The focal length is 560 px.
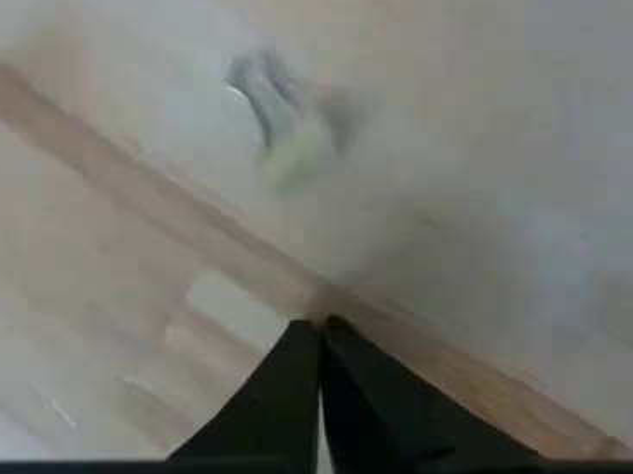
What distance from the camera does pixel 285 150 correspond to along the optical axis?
9.6 cm

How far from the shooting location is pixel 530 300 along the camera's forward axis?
0.307 feet

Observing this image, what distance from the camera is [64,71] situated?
9.8 cm

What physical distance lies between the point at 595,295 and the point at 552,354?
0.46 inches

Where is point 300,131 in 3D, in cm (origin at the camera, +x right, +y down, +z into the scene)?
(-0.3, -1.8, 9.5)

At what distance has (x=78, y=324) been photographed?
103 millimetres

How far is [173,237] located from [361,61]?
44mm

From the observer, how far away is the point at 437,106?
0.092 meters

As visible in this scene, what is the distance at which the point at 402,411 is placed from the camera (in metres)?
0.070

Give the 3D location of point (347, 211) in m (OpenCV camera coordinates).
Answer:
(0.005, -0.004, 0.095)

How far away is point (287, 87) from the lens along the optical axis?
95 mm

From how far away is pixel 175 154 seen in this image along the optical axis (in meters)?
0.098

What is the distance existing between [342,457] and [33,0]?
9.6 centimetres

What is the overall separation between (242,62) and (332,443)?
67 millimetres

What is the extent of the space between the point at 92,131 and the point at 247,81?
3.0cm

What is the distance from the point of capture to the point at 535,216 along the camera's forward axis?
0.303 feet

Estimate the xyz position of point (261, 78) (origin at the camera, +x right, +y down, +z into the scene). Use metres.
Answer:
(-0.009, -0.027, 0.095)

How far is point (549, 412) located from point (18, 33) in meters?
0.114
